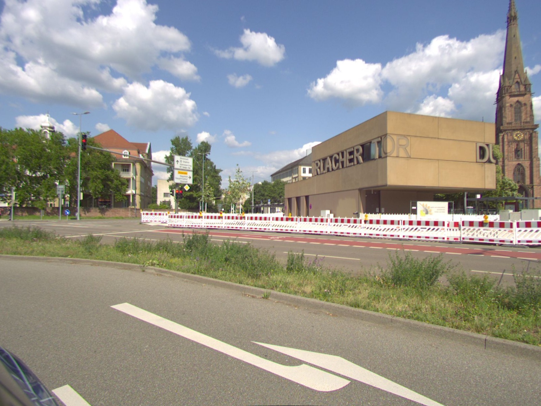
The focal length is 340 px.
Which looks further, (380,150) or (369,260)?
(380,150)

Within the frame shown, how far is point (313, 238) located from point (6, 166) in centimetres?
6722

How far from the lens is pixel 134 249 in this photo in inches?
387

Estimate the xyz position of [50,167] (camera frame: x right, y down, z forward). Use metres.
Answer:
(-47.72, -7.56, 75.91)

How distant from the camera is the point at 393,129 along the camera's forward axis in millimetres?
21328

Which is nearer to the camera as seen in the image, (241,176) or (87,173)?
(241,176)

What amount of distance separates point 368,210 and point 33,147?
75984 millimetres

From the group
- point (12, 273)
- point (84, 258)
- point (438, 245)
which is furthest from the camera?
point (438, 245)

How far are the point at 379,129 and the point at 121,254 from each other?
1796 cm

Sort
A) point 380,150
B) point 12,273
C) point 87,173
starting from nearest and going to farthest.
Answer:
point 12,273
point 380,150
point 87,173

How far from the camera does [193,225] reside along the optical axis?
26907 millimetres

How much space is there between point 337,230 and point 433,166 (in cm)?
763

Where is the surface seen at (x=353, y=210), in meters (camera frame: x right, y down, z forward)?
(6.29, 0.54, 25.22)

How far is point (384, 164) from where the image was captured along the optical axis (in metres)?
21.4

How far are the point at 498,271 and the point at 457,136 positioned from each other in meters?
17.3

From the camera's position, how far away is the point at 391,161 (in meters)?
21.2

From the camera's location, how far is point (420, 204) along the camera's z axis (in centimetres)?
2266

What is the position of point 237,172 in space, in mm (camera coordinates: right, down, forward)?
(-3264, -2967, 33769)

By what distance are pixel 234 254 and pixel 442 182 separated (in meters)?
18.8

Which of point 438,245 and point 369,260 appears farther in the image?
point 438,245

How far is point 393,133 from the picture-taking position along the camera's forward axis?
21.3m

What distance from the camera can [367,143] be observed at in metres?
23.7

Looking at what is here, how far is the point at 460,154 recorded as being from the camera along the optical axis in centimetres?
2267
